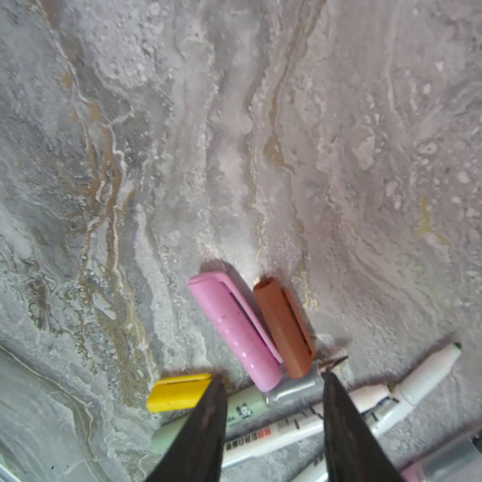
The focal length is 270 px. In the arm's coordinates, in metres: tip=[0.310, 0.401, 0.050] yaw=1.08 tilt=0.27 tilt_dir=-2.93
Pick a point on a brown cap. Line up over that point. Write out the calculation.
Brown cap: at (287, 328)
Going straight down, the gripper lands at: (279, 343)
Offset right in the picture: about 0.003 m
Offset up in the picture: about 0.006 m
Picture right, in the arm's axes = (cos(yaw), sin(yaw)) = (cos(1.08), sin(1.08)) = (0.471, 0.882)
Picture up, in the arm's axes = (-sin(yaw), cos(yaw)) = (-0.882, 0.471)
Move = offset right * picture right + offset up * picture up = 0.003 * (0.471, 0.882) + 0.006 * (-0.882, 0.471) = (-0.004, 0.005) m
Target = tip + move = (0.310, 0.401) + (-0.004, 0.005) = (0.306, 0.406) m
Length of the move = sqrt((-0.004)^2 + 0.005^2) = 0.006 m
Lined up already (within 0.02 m)? 0.006 < 0.02, so yes
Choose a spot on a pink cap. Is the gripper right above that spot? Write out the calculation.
Pink cap: at (215, 292)
Going straight down, the gripper lands at: (279, 343)
Offset right in the picture: about -0.027 m
Offset up in the picture: about 0.021 m
Picture right, in the arm's axes = (cos(yaw), sin(yaw)) = (cos(1.08), sin(1.08)) = (0.471, 0.882)
Picture up, in the arm's axes = (-sin(yaw), cos(yaw)) = (-0.882, 0.471)
Move = offset right * picture right + offset up * picture up = -0.027 * (0.471, 0.882) + 0.021 * (-0.882, 0.471) = (-0.031, -0.014) m
Target = tip + move = (0.310, 0.401) + (-0.031, -0.014) = (0.279, 0.387) m
Length of the move = sqrt((-0.031)^2 + (-0.014)^2) = 0.034 m
Lined up (within 0.02 m)? 0.034 >= 0.02, so no
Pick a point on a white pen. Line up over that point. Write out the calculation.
White pen: at (392, 410)
Going straight down, the gripper lands at: (279, 343)
Offset right in the picture: about 0.049 m
Offset up in the picture: about -0.027 m
Picture right, in the arm's axes = (cos(yaw), sin(yaw)) = (cos(1.08), sin(1.08)) = (0.471, 0.882)
Picture up, in the arm's axes = (-sin(yaw), cos(yaw)) = (-0.882, 0.471)
Move = offset right * picture right + offset up * picture up = 0.049 * (0.471, 0.882) + (-0.027) * (-0.882, 0.471) = (0.047, 0.031) m
Target = tip + move = (0.310, 0.401) + (0.047, 0.031) = (0.357, 0.432) m
Length of the move = sqrt(0.047^2 + 0.031^2) = 0.056 m
Lined up already (within 0.02 m)? 0.056 >= 0.02, so no
